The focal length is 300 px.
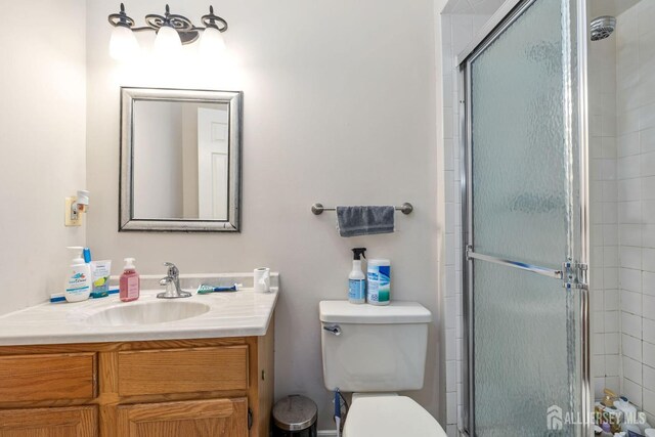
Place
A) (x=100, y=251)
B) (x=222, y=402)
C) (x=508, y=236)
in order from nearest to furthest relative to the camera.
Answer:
(x=222, y=402) → (x=508, y=236) → (x=100, y=251)

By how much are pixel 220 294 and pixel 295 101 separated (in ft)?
2.98

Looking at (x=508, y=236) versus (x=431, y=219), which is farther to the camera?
(x=431, y=219)

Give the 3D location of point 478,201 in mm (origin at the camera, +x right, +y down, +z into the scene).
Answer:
(630, -73, 1253)

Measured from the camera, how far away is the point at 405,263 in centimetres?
139

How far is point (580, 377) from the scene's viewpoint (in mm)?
758

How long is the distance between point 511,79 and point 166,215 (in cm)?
146

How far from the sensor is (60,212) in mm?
1179

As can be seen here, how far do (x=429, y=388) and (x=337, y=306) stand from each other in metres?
0.60

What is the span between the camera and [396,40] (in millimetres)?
1402

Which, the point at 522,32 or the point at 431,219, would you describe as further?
the point at 431,219

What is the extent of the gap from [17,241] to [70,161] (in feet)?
1.25

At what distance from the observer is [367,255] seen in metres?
1.38

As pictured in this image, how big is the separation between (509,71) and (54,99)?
1.68 meters

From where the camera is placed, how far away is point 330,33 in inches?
54.7

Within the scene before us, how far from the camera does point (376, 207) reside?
1329 mm

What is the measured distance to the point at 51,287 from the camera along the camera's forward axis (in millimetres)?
1146

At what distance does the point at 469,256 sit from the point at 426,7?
117 cm

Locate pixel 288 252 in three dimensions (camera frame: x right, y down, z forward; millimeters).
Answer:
(-179, 153, 1364)

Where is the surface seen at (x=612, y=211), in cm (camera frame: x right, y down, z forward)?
(140, -4, 147)

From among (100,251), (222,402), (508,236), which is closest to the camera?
(222,402)

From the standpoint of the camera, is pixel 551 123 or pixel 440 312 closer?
pixel 551 123

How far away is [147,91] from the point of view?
132 centimetres
